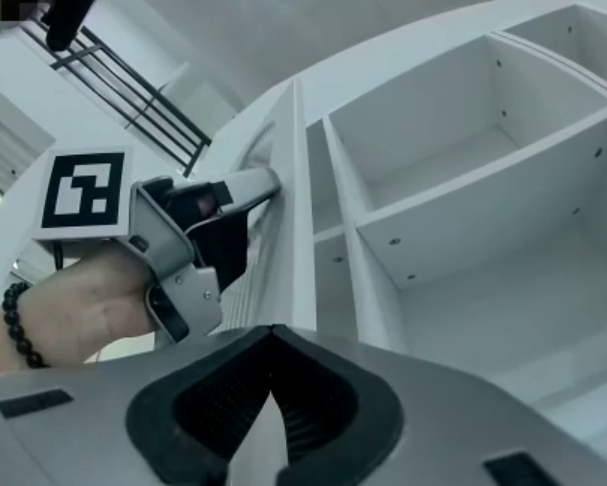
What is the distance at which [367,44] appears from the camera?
119.6 cm

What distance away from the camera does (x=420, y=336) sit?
383 mm

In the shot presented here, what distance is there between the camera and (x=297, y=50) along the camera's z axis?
11.036 feet

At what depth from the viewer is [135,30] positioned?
1829 mm

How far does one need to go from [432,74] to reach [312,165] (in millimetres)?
349

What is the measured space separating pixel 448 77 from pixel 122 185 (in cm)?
59.0

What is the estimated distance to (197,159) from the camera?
80.33 inches

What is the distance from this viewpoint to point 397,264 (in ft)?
1.16

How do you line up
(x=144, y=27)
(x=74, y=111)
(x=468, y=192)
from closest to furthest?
1. (x=468, y=192)
2. (x=74, y=111)
3. (x=144, y=27)

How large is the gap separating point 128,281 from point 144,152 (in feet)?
5.84

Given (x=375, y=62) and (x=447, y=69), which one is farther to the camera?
(x=375, y=62)

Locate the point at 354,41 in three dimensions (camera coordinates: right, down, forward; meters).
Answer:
(1.077, -3.674, 3.263)

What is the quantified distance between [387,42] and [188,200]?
1.60 meters

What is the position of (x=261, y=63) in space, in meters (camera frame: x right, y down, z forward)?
(-0.717, -3.421, 3.500)

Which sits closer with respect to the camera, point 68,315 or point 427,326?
point 68,315

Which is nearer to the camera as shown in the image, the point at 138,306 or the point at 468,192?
the point at 138,306

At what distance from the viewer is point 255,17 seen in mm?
2766

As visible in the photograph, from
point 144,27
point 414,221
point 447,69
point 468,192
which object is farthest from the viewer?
point 144,27

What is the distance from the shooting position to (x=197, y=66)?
2.52m

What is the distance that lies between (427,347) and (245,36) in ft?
15.94

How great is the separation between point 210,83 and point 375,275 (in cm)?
378.9

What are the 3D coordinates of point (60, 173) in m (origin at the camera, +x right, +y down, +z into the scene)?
(-0.151, -0.040, 0.090)

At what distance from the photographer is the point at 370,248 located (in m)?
0.31
